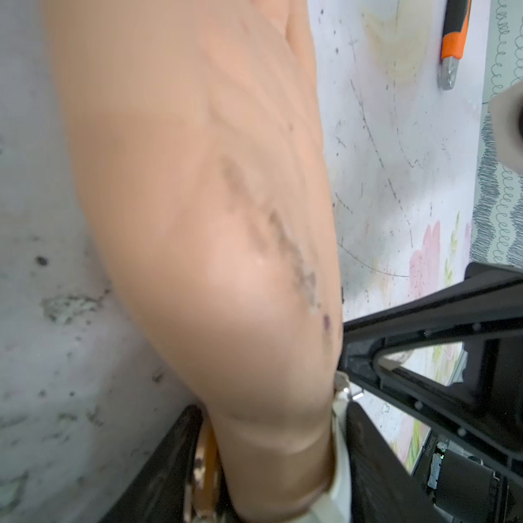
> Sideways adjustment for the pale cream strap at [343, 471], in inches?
right: 0.7 inches
